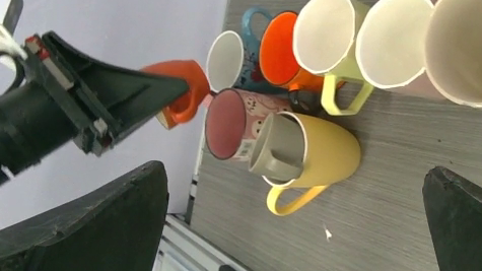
Input: Taking the pink mug at [241, 108] as zero, is the gripper's sideways error toward the camera's left or right?
(1) left
(2) right
Output: 2
Input: If someone pokes the right side of the yellow mug at [334, 152] from the camera's perspective, does it slide farther or closer with respect to the pink mug at [241, 108]?
(1) closer
(2) farther
Output: 1
Input: Suppose the picture is drawn on a screen starting at its top row. Which shows up first, the brown-orange cup at [178, 113] or the light blue cup at [234, 51]?
(1) the light blue cup
(2) the brown-orange cup
Output: 1
Input: If pixel rows were numbered from the bottom of the photo upward, which of the light blue cup at [234, 51] or the brown-orange cup at [178, 113] would sit on a lower-numbered row?
(1) the brown-orange cup
(2) the light blue cup
Output: 1
Input: To widen the gap between the light blue cup at [234, 51] and the yellow mug at [334, 152] by nudging only the yellow mug at [334, 152], which side of the yellow mug at [334, 152] do you touch, left or right, in the camera's view?
(1) left
(2) right
Output: 1
